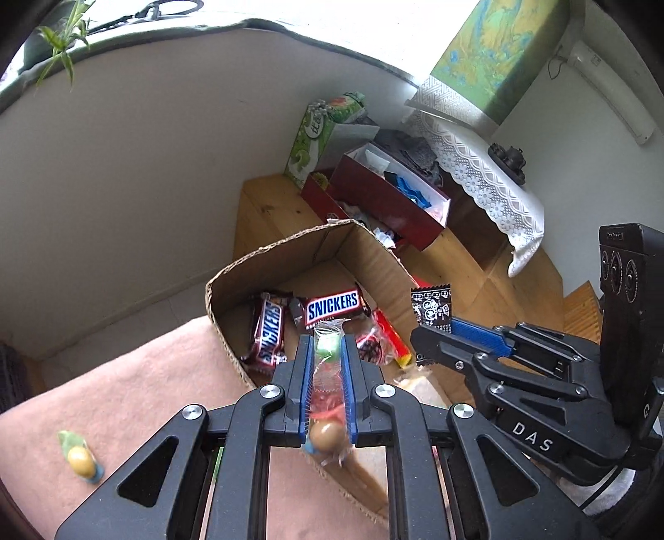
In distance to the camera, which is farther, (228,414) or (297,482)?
(297,482)

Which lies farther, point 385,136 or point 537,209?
point 537,209

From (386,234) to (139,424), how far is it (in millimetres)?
653

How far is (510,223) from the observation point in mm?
761

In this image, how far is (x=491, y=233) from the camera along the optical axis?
112.8 cm

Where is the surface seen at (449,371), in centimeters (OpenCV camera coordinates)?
(13.3, 10.3, 24.1)

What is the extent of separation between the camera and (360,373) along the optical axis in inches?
3.55

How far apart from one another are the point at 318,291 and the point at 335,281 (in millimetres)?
24

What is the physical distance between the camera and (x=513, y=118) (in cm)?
133.2

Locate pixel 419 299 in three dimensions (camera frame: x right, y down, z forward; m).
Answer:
(0.061, 0.015, 0.160)

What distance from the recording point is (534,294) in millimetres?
1071

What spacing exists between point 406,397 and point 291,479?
169 mm

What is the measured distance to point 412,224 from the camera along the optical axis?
61.8 centimetres

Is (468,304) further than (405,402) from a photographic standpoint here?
Yes

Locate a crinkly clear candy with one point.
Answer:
(328, 374)

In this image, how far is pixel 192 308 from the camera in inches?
35.50

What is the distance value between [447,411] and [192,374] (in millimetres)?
195

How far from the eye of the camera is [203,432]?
2.35 inches
